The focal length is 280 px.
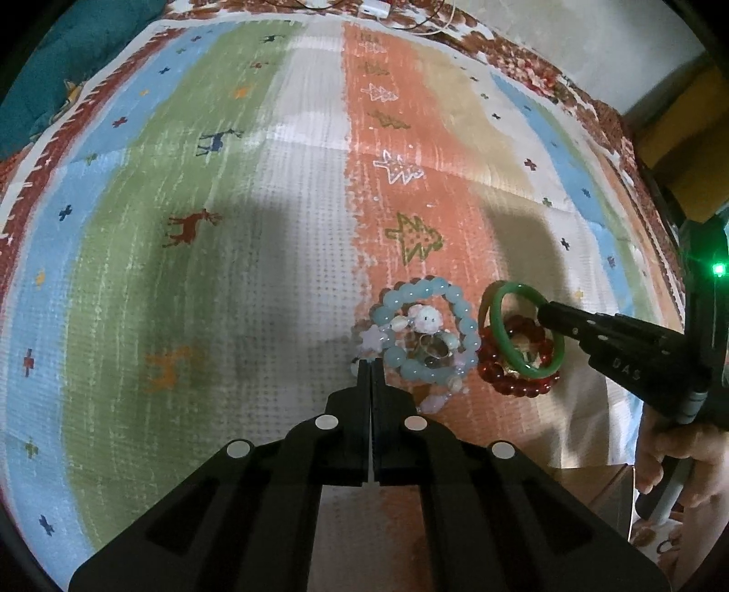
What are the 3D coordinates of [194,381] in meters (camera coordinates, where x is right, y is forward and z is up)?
(-0.085, 0.113, -0.039)

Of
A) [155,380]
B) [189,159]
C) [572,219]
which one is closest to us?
[155,380]

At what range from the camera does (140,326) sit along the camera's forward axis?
11.1 centimetres

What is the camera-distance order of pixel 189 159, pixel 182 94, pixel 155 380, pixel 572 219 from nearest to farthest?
1. pixel 155 380
2. pixel 189 159
3. pixel 182 94
4. pixel 572 219

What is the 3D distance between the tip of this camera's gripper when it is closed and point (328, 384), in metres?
0.02

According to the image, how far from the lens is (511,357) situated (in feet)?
0.53

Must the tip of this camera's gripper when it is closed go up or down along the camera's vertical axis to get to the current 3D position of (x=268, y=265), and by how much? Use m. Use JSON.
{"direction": "up", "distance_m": 0.054}

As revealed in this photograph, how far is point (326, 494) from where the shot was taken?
0.11 metres

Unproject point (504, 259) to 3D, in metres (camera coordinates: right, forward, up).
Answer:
(0.109, 0.205, 0.033)

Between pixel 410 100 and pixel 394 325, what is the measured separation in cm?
26.4

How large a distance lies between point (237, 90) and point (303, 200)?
6.52 inches

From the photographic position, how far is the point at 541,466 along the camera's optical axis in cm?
15.4

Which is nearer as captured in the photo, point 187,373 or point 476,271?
point 187,373

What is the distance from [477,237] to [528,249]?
0.207 feet

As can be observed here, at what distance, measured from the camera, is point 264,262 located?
0.478ft

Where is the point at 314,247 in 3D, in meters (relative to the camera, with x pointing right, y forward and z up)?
(-0.032, 0.158, 0.031)

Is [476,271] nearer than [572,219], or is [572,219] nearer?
[476,271]

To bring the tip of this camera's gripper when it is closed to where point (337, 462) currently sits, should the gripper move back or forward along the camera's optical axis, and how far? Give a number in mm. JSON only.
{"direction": "back", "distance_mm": 62}

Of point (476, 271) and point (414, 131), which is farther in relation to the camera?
point (414, 131)

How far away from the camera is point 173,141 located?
6.04 inches

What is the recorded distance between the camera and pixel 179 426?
10.2cm

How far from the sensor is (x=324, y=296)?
15.0 centimetres

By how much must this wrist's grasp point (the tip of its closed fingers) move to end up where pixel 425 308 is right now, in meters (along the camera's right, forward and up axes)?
(0.034, 0.034, 0.030)

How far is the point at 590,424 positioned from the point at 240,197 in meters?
0.33

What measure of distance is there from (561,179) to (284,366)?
41.9 centimetres

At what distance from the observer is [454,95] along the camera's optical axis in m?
0.30
